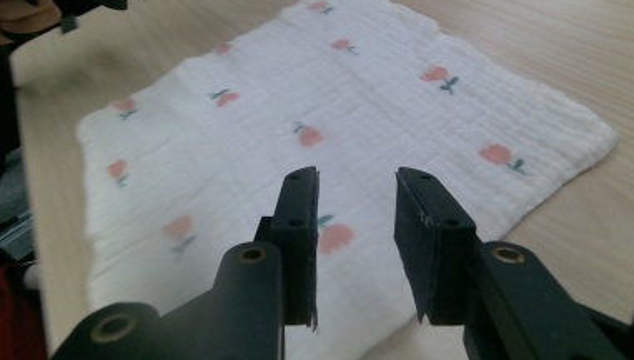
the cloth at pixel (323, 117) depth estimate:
24.4 centimetres
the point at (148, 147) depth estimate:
27.0 centimetres
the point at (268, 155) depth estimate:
23.5 centimetres
